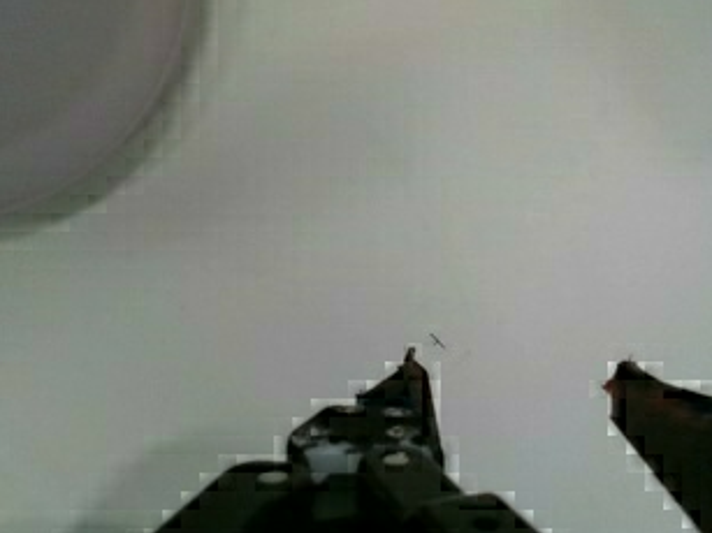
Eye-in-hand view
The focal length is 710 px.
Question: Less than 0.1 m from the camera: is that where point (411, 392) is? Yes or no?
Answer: No

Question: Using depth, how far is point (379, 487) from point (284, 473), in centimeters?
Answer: 1.4 cm

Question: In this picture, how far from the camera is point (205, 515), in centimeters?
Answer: 9.6 cm

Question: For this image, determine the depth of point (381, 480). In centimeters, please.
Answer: 10.3 cm

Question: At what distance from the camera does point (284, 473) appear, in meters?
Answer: 0.105 m

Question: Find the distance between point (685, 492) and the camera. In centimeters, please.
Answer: 14.2 cm

